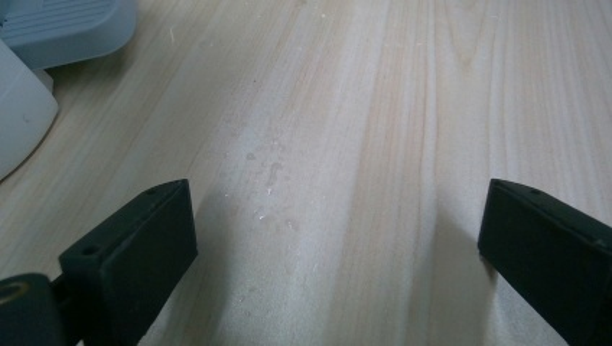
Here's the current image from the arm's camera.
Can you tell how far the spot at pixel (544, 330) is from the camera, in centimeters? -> 9.1 cm
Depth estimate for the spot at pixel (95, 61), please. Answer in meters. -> 0.139 m
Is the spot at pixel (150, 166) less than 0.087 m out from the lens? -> No
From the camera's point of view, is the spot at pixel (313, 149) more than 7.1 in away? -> No
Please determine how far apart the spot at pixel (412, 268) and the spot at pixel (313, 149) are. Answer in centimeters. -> 5.4 cm
